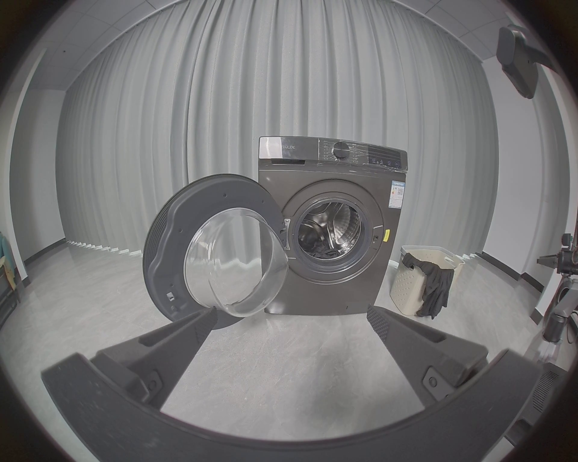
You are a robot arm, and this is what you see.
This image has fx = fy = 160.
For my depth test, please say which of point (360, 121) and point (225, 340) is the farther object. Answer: Point (360, 121) is deeper.
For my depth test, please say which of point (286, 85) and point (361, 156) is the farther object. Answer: Point (286, 85) is deeper.
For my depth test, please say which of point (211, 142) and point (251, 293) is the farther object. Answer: Point (211, 142) is deeper.
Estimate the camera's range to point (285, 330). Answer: Somewhere near 69.1 cm.
